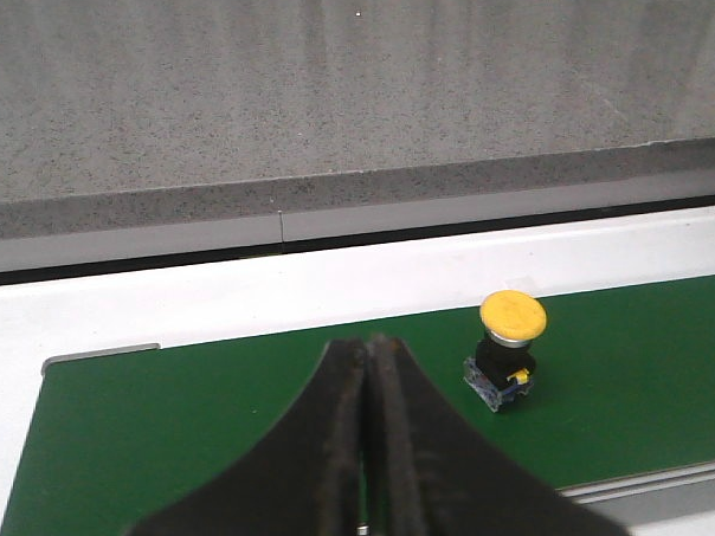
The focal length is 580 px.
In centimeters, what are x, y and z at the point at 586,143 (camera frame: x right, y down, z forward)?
(22.8, -12.4, 57.3)

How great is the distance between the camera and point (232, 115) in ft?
2.04

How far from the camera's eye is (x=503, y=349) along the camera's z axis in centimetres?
34.4

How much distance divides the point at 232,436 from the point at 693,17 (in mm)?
890

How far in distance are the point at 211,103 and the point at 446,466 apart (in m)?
0.63

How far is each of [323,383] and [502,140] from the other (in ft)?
1.73

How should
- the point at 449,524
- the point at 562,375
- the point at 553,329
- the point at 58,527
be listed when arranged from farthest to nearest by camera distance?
the point at 553,329 > the point at 562,375 > the point at 58,527 > the point at 449,524

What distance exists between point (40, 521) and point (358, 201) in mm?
355

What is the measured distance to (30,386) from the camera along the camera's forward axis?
47.7cm

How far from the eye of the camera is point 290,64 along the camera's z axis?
72.2 cm

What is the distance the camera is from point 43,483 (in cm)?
34.7

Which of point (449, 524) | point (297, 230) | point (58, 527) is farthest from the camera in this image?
point (297, 230)

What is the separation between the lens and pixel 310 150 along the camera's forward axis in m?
0.57

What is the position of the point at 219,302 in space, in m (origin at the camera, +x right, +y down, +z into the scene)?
(-0.129, 0.032, 0.546)

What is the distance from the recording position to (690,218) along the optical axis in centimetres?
63.9

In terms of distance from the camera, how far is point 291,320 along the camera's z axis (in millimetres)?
528

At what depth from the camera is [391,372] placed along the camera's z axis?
0.10 meters

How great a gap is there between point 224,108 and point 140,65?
0.17 m

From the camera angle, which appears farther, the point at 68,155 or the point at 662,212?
the point at 662,212

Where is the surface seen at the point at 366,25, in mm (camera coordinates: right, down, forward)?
(13, -348, 821)

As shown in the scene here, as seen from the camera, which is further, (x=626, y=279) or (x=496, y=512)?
(x=626, y=279)

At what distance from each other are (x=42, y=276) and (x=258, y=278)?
0.21 meters

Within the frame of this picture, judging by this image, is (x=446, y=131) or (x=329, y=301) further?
(x=446, y=131)
